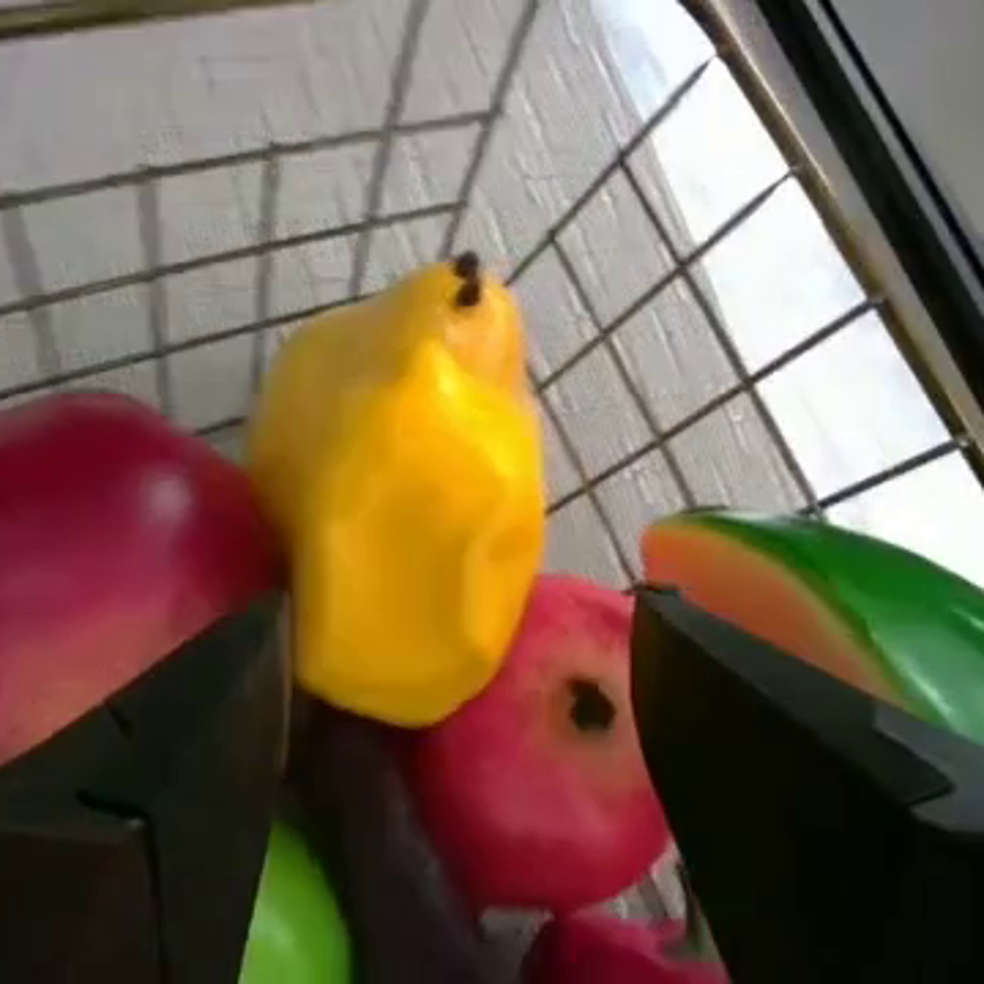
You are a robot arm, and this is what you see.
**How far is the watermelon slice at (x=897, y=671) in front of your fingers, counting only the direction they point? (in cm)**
1.3

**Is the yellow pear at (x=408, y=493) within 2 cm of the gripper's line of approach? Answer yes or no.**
yes

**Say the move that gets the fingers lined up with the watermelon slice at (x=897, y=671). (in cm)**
right 6.1 / down 1.3

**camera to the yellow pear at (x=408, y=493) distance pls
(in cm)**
14.1

